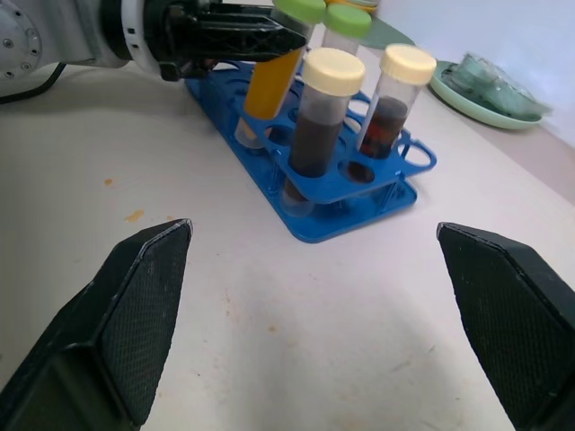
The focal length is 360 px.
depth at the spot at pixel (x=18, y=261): 19 centimetres
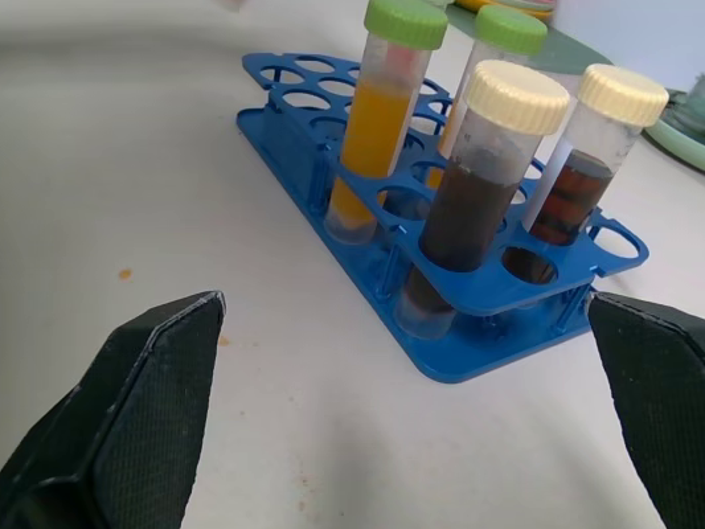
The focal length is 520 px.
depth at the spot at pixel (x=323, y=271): 26 centimetres
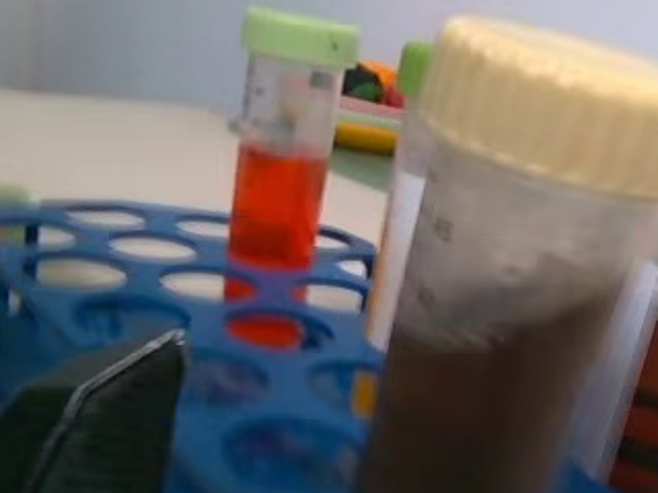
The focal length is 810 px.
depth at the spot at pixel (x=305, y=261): 27 centimetres
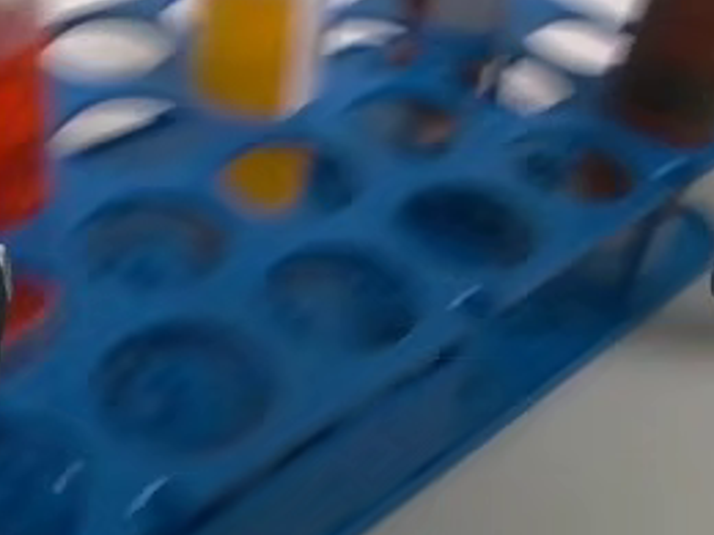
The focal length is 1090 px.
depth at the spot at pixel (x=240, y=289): 20 centimetres
